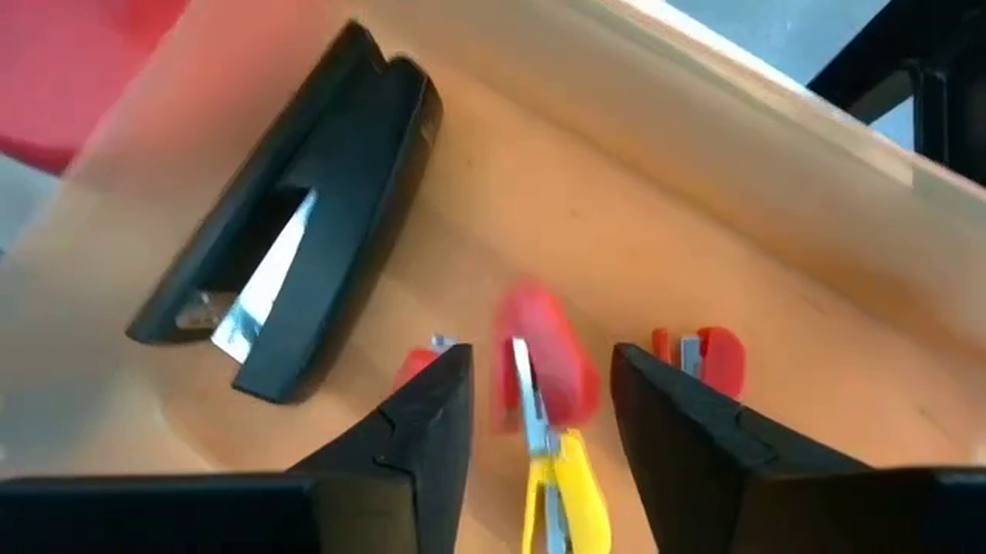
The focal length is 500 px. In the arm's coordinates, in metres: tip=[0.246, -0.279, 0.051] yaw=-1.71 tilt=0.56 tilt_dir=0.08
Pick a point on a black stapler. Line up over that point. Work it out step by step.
Black stapler: at (301, 277)
Where the gripper would land: (557, 365)
Error right in the image: about -0.076 m
Error up in the image: about 0.026 m
Image right, in the arm's axes = (cos(yaw), sin(yaw)) = (cos(-1.71), sin(-1.71)) = (-0.139, -0.990)
Image up, in the arm's axes = (-sin(yaw), cos(yaw)) = (0.990, -0.139)
Move = error right * image right + error up * image up = -0.076 * (-0.139, -0.990) + 0.026 * (0.990, -0.139) = (0.036, 0.072) m
New position = tip + move = (0.246, -0.279) + (0.036, 0.072) = (0.282, -0.207) m
Distance to move = sqrt(0.036^2 + 0.072^2) = 0.080 m
Already lined up (within 0.02 m)? 0.080 >= 0.02, so no
